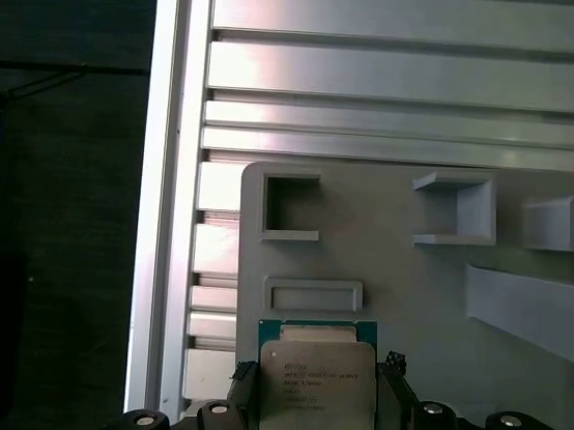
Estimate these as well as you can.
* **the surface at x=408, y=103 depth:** 264 mm.
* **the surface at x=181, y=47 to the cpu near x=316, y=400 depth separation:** 122 mm.
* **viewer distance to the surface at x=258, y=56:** 268 mm.
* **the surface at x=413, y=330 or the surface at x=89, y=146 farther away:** The surface at x=89, y=146.
